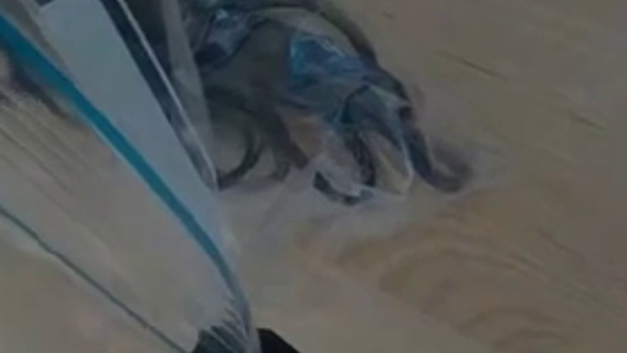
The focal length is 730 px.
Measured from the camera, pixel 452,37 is 17.7 cm away.
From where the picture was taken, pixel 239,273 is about 19.6 cm away.
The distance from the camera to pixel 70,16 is 19.2 cm.
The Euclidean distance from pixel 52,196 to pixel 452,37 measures 11.6 cm.
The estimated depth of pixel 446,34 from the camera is 17.7 cm.
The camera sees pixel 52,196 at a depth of 20.4 cm.
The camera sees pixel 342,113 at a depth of 18.4 cm.
